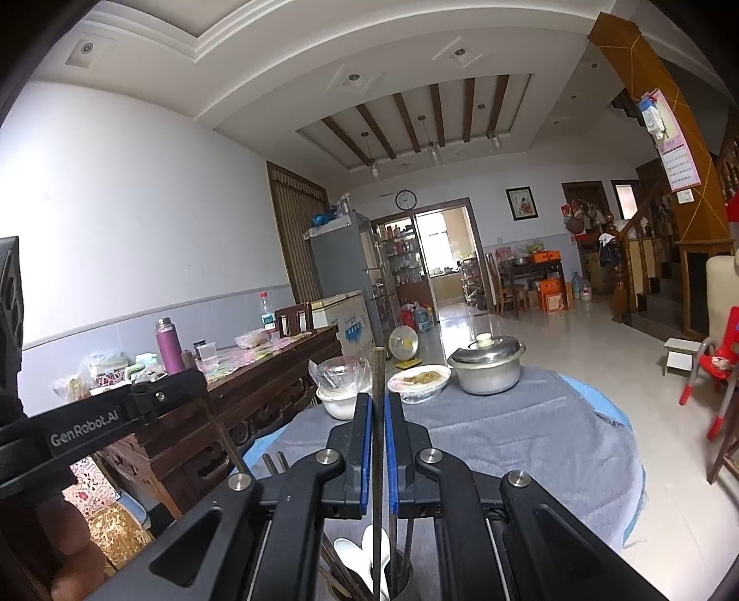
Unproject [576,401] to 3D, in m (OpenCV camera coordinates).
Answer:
(0.457, 0.172, 0.507)

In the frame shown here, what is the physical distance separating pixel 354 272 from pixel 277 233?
1011mm

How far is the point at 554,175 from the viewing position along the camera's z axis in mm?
3775

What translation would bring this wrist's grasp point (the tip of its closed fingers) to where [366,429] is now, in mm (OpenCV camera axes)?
(-4, 2, -29)

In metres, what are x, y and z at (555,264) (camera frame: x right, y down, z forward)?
(2.706, -0.915, 3.552)

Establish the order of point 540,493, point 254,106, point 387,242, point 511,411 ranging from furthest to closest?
point 387,242, point 254,106, point 511,411, point 540,493

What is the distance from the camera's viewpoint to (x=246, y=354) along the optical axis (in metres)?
1.002

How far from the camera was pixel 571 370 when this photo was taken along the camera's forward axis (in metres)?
1.789

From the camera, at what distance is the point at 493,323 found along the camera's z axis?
3.859m

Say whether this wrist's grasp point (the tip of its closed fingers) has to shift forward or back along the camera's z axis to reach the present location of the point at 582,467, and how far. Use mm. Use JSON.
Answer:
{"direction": "forward", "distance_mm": 197}

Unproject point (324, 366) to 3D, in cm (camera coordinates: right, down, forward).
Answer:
(-13.8, 11.2, 77.8)

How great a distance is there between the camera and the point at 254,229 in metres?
2.396

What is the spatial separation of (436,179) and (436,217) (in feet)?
2.340

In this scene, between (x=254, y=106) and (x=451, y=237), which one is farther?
(x=451, y=237)

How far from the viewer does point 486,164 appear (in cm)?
409.6

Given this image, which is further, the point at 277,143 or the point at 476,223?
the point at 476,223

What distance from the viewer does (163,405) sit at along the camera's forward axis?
0.115 metres

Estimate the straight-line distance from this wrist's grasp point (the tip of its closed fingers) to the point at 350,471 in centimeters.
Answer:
5.2

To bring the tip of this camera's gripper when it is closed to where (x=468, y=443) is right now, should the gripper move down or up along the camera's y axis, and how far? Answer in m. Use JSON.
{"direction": "down", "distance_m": 0.198}

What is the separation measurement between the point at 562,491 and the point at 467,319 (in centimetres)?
441.0

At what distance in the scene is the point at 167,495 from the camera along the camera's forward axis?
39.9 cm

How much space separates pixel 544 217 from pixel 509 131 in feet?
5.346

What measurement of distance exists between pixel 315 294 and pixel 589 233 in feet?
15.578

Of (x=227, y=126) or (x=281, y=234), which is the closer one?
(x=227, y=126)

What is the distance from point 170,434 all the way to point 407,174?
16.783 ft

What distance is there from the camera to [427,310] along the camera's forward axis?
4.796 m

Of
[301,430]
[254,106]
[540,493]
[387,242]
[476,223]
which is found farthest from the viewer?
[387,242]
